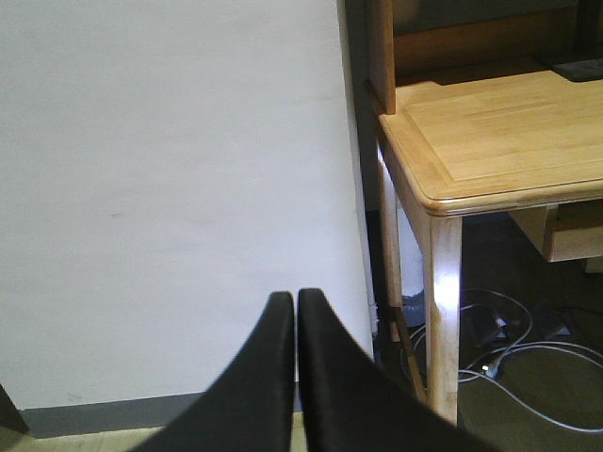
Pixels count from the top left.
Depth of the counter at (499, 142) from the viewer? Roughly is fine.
63 centimeters
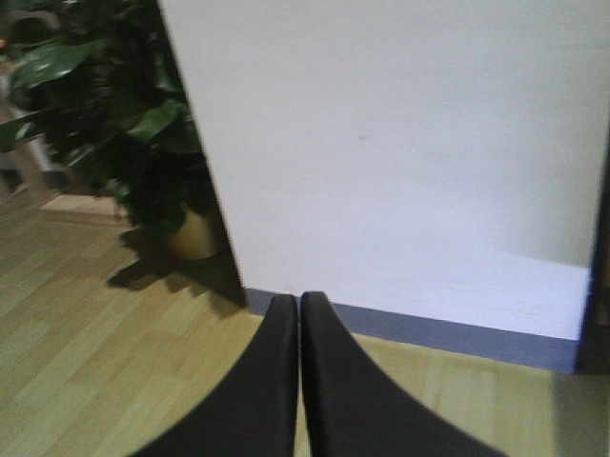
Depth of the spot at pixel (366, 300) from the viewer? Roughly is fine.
132 centimeters
